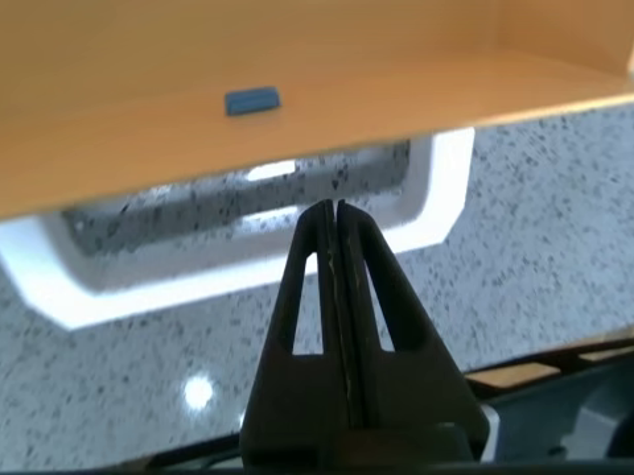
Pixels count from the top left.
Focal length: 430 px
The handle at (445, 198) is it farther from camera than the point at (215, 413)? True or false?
false
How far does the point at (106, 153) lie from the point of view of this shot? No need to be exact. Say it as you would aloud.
ten centimetres
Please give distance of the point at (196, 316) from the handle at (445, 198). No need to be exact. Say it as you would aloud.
eleven centimetres
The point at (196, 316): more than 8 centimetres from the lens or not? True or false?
true
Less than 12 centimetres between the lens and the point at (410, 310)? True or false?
true
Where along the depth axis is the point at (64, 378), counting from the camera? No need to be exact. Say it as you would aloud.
eighteen centimetres
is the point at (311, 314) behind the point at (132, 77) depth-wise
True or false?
true
